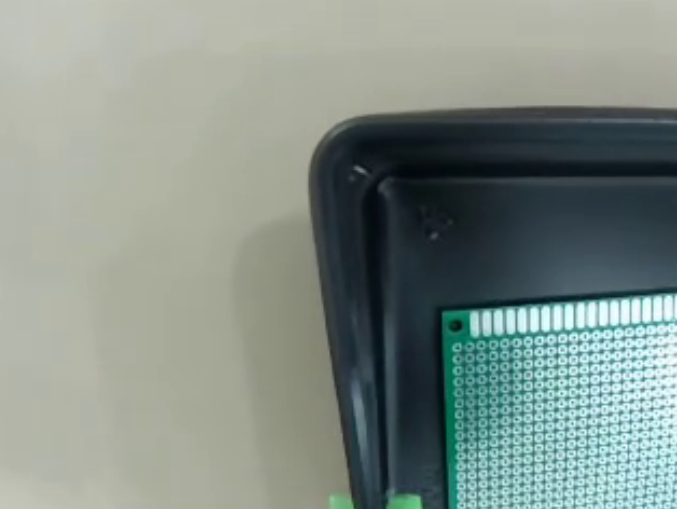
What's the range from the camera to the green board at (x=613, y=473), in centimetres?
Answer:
~16.5 cm
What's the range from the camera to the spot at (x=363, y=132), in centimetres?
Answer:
~11.9 cm
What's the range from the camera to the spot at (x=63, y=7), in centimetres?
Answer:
~14.4 cm
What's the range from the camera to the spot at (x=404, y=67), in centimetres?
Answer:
~14.7 cm
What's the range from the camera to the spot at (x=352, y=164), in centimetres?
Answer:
~12.3 cm
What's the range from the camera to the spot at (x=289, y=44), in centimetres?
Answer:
~14.6 cm
